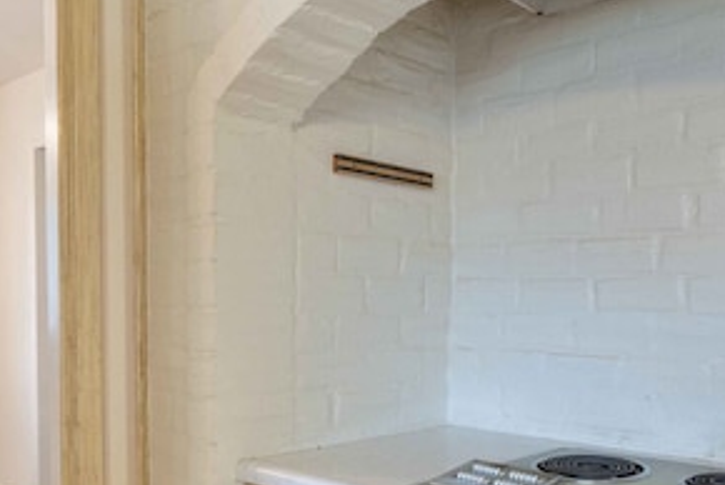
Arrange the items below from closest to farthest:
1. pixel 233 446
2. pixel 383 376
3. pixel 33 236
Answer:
1. pixel 233 446
2. pixel 383 376
3. pixel 33 236

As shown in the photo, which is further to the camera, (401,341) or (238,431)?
(401,341)

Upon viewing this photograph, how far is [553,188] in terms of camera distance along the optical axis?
6.20 ft

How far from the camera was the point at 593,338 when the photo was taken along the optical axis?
177cm

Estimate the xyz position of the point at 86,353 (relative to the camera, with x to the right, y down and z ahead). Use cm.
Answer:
(-60, 25, 169)

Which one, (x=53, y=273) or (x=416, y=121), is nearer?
(x=53, y=273)

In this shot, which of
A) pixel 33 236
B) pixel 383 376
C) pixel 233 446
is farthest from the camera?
pixel 33 236

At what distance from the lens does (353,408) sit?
1.84 m

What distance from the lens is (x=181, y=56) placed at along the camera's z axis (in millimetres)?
1736

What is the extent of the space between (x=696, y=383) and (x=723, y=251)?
1.02 feet

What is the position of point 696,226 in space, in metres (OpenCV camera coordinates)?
(0.77, -0.04, 1.59)

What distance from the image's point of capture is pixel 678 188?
1.63m

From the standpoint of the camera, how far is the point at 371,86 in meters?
1.94

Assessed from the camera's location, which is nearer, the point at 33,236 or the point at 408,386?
the point at 408,386

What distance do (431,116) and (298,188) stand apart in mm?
519

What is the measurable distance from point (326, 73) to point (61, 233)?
0.67 metres

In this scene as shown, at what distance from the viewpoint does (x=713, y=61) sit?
160 centimetres

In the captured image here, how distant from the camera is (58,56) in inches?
67.3

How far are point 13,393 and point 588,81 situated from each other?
13.6ft

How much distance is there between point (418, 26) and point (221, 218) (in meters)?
0.83

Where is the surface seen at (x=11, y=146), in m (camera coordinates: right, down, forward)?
(-2.09, -0.57, 4.79)

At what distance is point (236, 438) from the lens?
163 centimetres

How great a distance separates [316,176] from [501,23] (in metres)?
0.71
